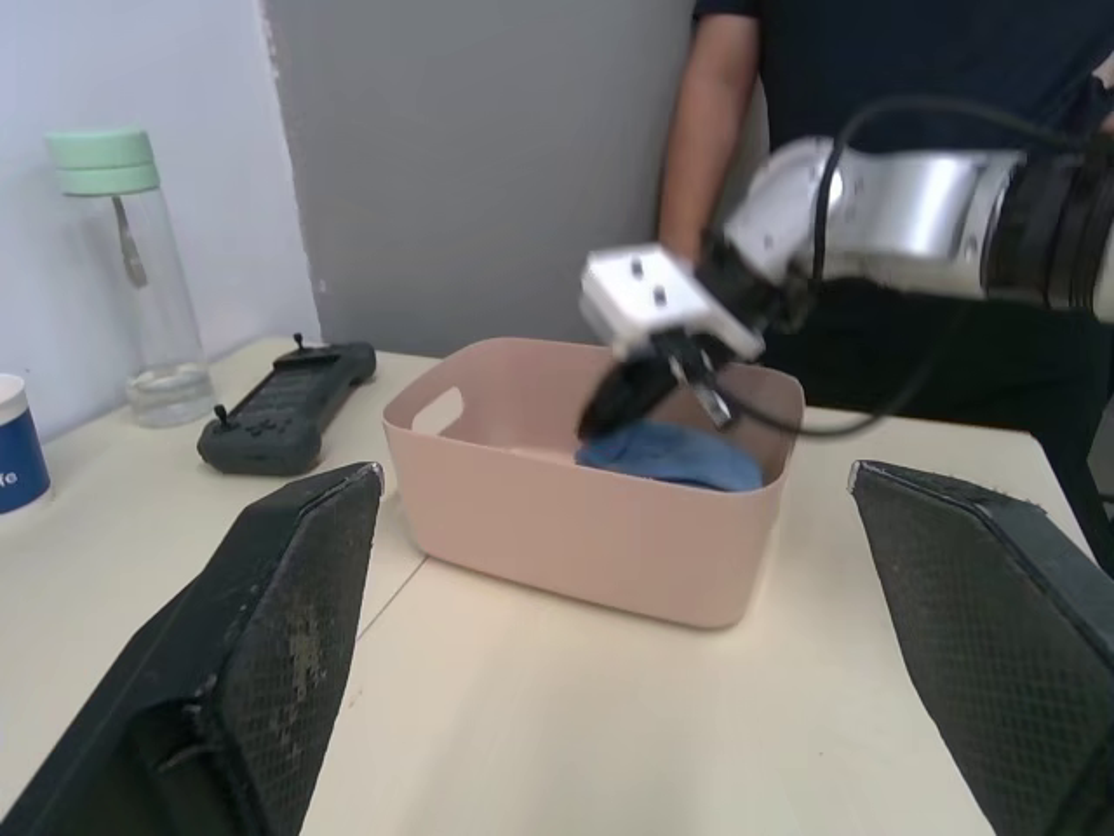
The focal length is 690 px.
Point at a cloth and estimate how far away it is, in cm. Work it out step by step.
Position in the image: (651, 451)
Edge pixels: (595, 439), (760, 470)
Apparent size = sqrt((760 - 595)**2 + (470 - 439)**2) = 168 px
Actual size ~ 9.6 cm
Distance = focal length * actual size / apparent size = 690 * 9.6 / 168 = 39.4 cm
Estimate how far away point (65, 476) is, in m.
0.539
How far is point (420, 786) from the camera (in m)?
0.292
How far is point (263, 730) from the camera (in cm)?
6.2
